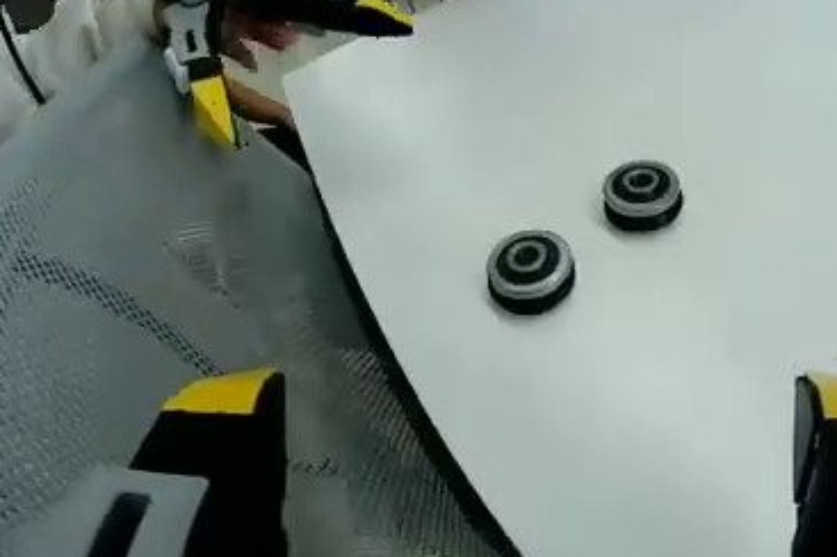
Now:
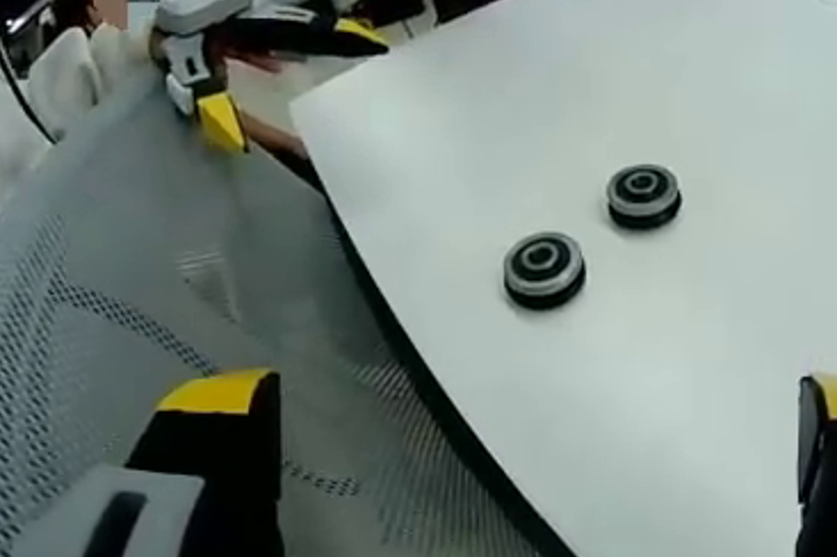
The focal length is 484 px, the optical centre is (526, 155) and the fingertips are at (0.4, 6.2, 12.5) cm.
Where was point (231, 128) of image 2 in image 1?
[222, 119]
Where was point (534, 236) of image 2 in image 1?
[522, 233]
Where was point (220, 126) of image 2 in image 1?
[210, 117]
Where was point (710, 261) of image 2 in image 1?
[708, 262]
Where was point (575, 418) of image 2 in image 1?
[557, 428]
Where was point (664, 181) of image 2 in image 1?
[666, 179]
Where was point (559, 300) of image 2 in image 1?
[547, 303]
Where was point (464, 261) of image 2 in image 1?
[448, 259]
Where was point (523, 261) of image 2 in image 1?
[508, 261]
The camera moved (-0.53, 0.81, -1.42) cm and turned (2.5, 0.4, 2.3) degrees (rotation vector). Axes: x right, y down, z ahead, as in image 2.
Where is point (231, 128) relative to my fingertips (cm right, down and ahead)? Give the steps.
In image 1: (222, 119)
Lens distortion: too large to triangulate
Depth by eye ≈ 26.0 cm
Right of the camera ≈ -18.3 cm
Down from the camera ≈ -1.6 cm
From the fingertips = (right, down, depth) - fingertips = (-18.3, -1.6, 26.0) - (0.4, 6.2, 12.5) = (-18.7, -7.8, 13.5) cm
If I closed now, would that point be between the fingertips? no
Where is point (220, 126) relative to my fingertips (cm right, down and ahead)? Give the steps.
In image 1: (210, 117)
Lens distortion: too large to triangulate
Depth by eye ≈ 26.0 cm
Right of the camera ≈ -19.2 cm
Down from the camera ≈ -1.8 cm
From the fingertips = (right, down, depth) - fingertips = (-19.2, -1.8, 26.0) - (0.4, 6.2, 12.5) = (-19.6, -8.0, 13.5) cm
If I closed now, would that point be between the fingertips? no
